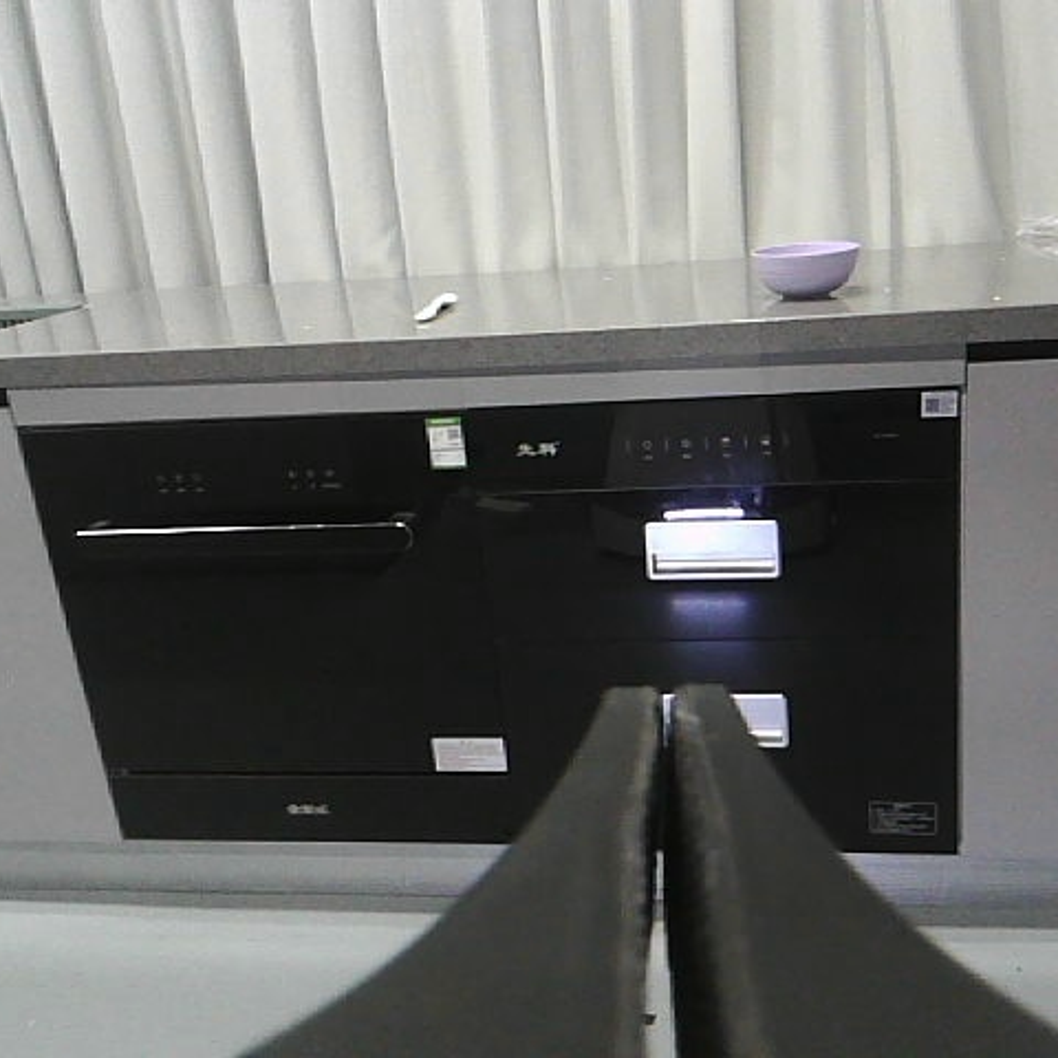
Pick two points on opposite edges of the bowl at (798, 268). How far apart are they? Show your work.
Real span ≈ 11.1 cm
Opposite edges: (757, 268), (851, 268)
Apparent span = 851 - 757 = 94 px
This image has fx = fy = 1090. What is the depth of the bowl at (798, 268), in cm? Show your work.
Depth = focal length * real span / apparent span = 1090 * 11.1 / 94 = 128.7 cm
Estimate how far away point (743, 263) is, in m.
1.696
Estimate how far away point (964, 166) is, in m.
1.712
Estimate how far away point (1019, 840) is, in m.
1.398
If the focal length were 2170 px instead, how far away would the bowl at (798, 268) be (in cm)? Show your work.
Depth = focal length * real span / apparent span = 2170 * 11.1 / 94 = 256.2 cm
